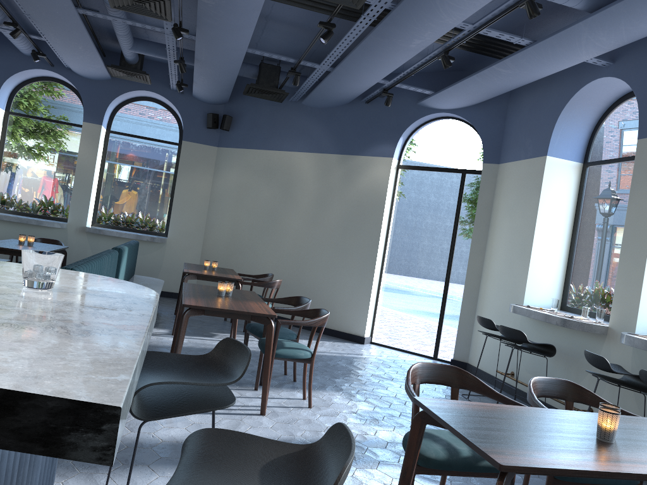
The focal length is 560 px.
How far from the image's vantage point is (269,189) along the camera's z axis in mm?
9012

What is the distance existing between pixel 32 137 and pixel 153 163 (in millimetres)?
1985

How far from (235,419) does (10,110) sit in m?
7.81

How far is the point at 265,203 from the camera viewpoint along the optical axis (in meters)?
9.04

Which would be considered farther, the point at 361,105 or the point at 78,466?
the point at 361,105

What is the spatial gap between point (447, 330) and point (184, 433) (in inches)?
186

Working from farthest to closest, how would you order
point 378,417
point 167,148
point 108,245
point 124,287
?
point 167,148, point 108,245, point 378,417, point 124,287

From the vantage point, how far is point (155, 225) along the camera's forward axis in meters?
9.93

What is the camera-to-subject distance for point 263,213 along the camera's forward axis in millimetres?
9037

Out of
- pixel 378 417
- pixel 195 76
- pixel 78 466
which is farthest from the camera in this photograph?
pixel 195 76

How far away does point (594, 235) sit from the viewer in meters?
6.02

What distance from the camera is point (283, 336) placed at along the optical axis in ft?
16.7

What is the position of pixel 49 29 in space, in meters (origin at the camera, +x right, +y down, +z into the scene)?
(-3.34, -2.59, 6.84)

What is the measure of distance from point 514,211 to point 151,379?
5.73m

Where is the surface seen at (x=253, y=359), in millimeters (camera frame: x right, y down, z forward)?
(-745, 1245, 5983)

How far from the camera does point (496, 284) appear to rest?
6804mm

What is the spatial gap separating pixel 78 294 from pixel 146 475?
173 cm

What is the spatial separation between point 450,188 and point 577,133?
1.87 m

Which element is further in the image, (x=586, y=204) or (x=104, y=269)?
(x=586, y=204)

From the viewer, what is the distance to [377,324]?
8.10 m

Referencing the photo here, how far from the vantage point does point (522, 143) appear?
6.72 m

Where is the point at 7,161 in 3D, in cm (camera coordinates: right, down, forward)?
(-527, -134, 933)

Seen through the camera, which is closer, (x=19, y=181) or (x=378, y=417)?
(x=378, y=417)
